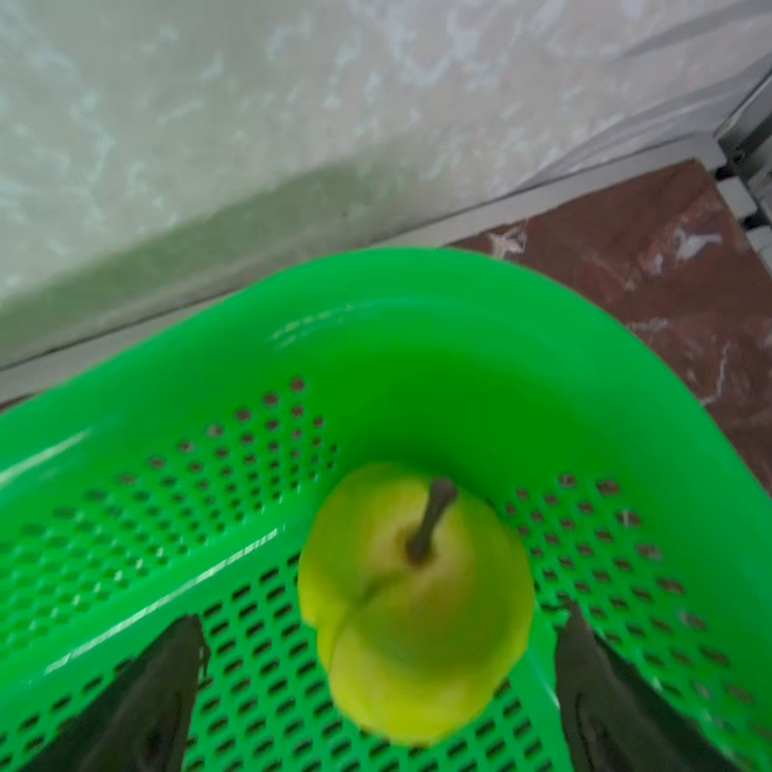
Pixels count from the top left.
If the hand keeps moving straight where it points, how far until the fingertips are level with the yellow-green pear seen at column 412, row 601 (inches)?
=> 0.6 inches
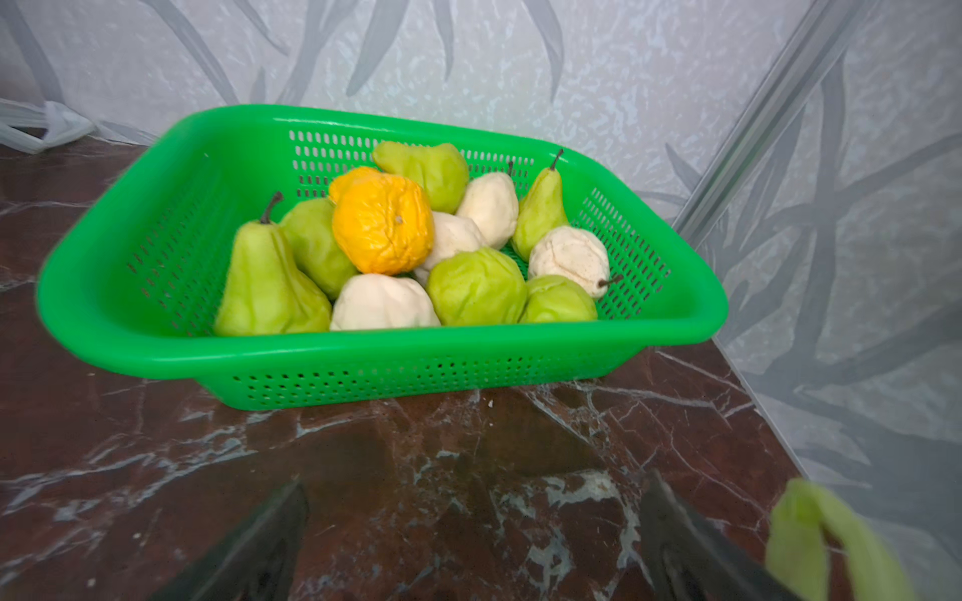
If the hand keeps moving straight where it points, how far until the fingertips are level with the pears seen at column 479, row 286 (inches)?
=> 5.6 inches
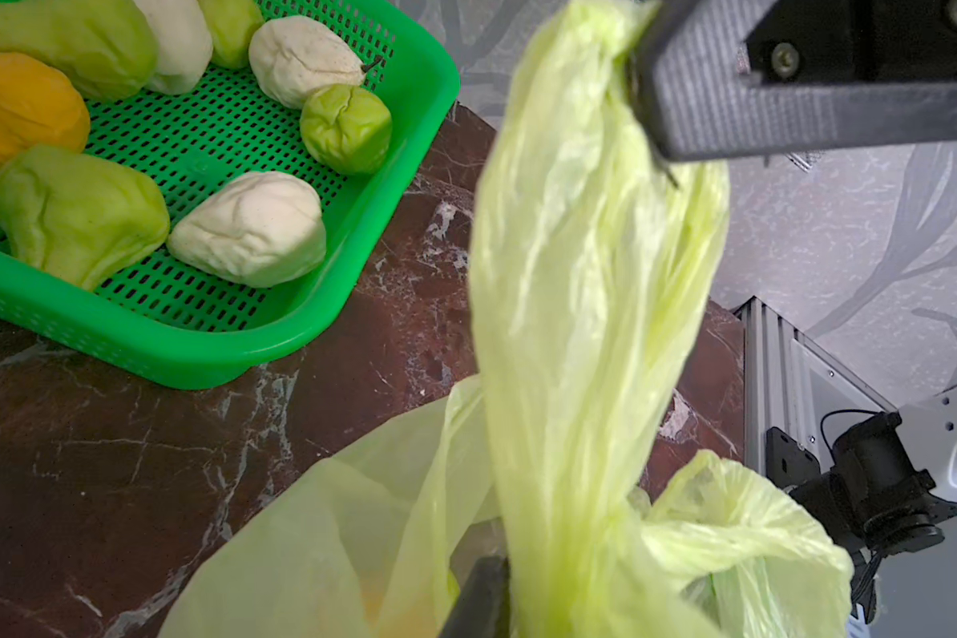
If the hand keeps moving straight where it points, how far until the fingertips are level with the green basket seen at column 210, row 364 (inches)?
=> 5.2 inches
